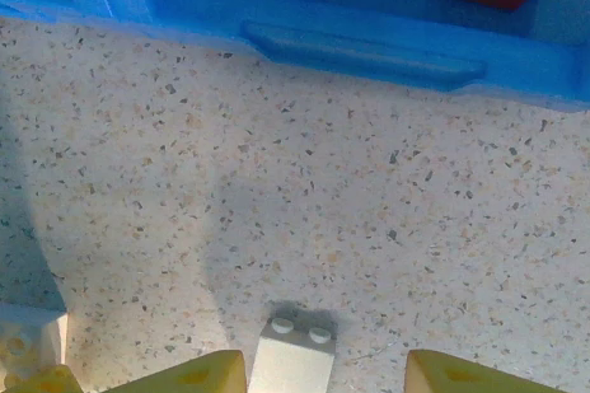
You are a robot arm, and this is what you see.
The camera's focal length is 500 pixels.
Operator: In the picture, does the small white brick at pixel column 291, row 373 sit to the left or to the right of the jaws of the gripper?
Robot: left
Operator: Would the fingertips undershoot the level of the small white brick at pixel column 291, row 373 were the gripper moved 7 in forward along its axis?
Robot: nope
